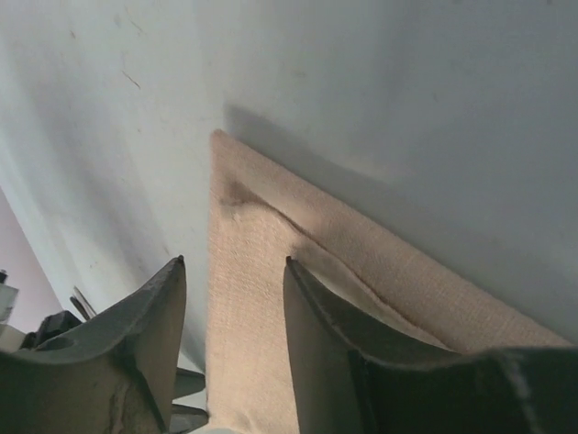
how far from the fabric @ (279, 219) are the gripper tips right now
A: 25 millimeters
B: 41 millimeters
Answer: A
